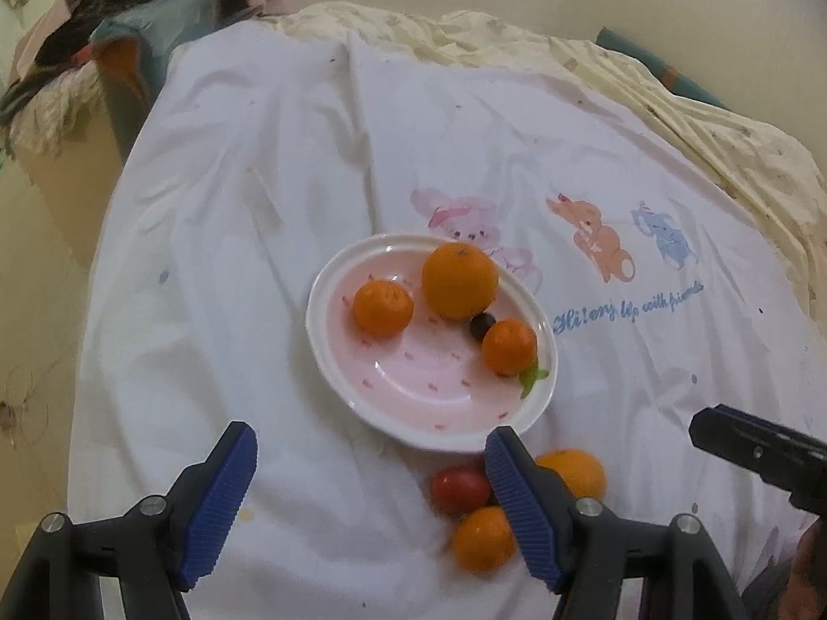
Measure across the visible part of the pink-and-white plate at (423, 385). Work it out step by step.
Real span ≈ 19.5 cm
Opposite edges: (312, 285), (548, 403)
Span in the image = √((548 - 312)² + (403 - 285)²) = 264 px
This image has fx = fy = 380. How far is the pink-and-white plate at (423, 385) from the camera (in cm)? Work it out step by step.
Distance from the camera = focal length · real span / span in the image = 380 · 19.5 / 264 = 28.1 cm
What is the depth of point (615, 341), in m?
0.296
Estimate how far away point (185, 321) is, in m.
0.237
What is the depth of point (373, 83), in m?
0.477
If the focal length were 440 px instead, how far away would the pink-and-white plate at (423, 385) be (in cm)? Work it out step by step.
Distance from the camera = focal length · real span / span in the image = 440 · 19.5 / 264 = 32.5 cm
